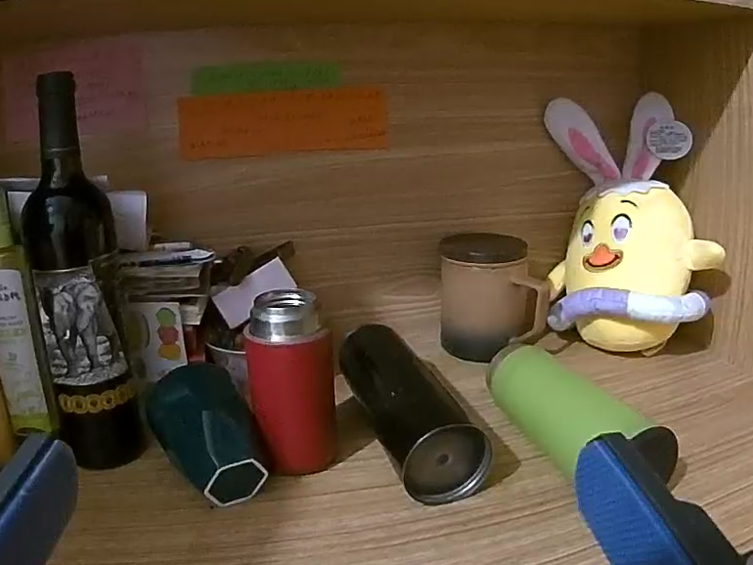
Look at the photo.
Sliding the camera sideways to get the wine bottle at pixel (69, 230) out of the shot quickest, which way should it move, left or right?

right

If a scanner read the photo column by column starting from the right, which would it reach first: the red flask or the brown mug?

the brown mug

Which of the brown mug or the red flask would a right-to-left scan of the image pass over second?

the red flask

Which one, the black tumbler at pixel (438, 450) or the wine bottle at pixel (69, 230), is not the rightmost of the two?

the wine bottle

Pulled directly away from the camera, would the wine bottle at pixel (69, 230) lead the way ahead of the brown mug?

no

